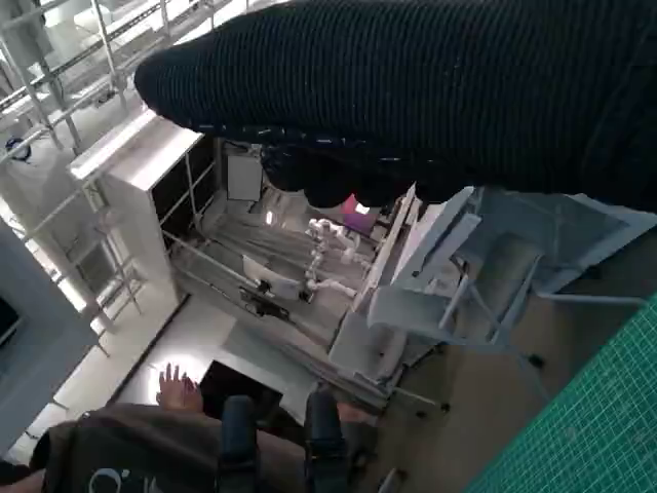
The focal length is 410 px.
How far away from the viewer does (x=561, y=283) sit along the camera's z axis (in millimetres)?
1940

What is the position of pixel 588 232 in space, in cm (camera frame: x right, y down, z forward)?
(108.1, -5.1, 169.8)

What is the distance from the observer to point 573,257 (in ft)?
5.96

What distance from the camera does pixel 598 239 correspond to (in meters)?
1.70

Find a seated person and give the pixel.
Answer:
[155,443]

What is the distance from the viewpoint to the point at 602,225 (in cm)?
164.9

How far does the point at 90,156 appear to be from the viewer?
2.55 m

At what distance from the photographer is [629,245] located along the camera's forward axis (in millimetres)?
1623

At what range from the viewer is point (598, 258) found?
1.74 m

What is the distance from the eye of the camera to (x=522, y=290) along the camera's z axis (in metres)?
1.33
